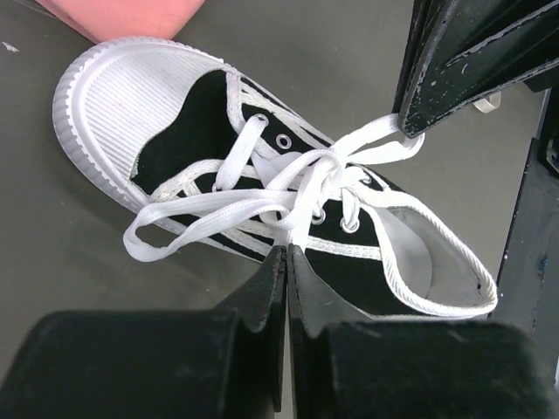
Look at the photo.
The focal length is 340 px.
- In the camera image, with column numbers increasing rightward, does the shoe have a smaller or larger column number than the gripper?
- smaller
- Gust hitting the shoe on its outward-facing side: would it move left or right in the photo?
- right
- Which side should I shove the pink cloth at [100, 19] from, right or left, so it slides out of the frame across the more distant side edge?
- left
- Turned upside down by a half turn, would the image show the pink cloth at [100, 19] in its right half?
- yes
